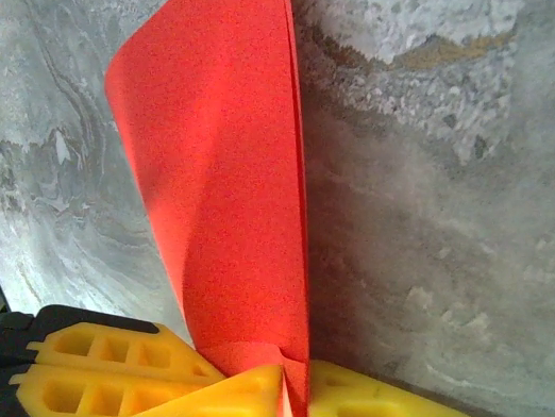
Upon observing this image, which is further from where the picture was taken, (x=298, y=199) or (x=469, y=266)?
(x=298, y=199)

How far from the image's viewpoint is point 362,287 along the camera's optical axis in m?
0.091

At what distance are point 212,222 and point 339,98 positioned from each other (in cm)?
5.6

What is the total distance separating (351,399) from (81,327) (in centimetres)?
10.3

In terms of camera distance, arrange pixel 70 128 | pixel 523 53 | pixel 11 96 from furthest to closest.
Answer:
1. pixel 11 96
2. pixel 70 128
3. pixel 523 53

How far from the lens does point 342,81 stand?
0.278 ft

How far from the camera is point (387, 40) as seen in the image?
0.076 m

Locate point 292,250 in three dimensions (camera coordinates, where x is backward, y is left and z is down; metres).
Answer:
(-0.102, -0.004, 0.010)

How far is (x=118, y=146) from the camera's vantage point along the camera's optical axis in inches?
6.79

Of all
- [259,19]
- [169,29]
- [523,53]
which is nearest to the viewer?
[523,53]

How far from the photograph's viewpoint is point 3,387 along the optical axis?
11.2cm

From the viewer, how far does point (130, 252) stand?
185 millimetres

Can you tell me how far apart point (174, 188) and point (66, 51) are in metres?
0.111

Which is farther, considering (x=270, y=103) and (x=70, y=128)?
(x=70, y=128)

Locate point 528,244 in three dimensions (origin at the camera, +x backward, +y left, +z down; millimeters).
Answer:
(-64, -40, 6)

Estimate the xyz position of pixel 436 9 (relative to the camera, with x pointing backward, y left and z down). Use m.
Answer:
(-0.068, -0.026, -0.033)

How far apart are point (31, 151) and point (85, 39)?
13.4cm

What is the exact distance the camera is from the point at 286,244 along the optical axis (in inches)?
4.08

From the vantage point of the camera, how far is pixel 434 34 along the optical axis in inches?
2.73

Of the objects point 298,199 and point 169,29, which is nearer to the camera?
point 298,199

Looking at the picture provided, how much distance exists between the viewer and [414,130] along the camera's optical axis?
7.5cm

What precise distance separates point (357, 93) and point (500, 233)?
0.037 meters
